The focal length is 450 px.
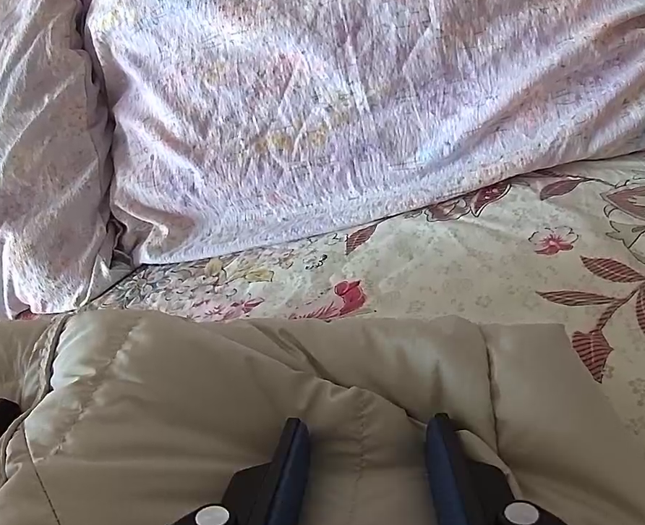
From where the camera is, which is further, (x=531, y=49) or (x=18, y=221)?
(x=18, y=221)

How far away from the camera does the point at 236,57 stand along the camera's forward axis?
0.292 metres

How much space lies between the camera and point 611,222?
223 millimetres

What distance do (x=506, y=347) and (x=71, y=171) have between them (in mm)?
375

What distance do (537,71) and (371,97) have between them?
115 millimetres

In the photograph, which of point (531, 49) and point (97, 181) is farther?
point (97, 181)

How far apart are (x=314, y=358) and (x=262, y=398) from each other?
0.062 feet

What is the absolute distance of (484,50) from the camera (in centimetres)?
26.2

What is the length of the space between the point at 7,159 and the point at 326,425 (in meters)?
0.383

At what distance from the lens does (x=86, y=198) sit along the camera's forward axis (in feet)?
1.127

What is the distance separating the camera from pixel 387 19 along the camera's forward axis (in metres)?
0.260

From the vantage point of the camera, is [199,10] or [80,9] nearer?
[199,10]

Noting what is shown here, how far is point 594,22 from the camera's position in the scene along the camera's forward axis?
0.793ft

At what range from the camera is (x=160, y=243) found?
13.56 inches

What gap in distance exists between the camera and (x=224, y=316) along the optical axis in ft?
0.877

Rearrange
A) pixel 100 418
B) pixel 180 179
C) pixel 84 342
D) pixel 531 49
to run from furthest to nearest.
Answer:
1. pixel 180 179
2. pixel 531 49
3. pixel 84 342
4. pixel 100 418

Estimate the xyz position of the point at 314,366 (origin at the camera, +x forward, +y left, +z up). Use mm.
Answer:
(122, 3, -29)

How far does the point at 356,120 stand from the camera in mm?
296

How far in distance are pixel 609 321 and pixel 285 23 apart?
0.871ft

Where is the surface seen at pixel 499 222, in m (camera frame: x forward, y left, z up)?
(0.255, -0.107, 0.026)

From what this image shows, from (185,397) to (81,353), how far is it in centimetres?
4.5

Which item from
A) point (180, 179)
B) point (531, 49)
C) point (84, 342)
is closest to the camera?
point (84, 342)

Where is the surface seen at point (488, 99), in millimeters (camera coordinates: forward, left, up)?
(268, -107, 112)
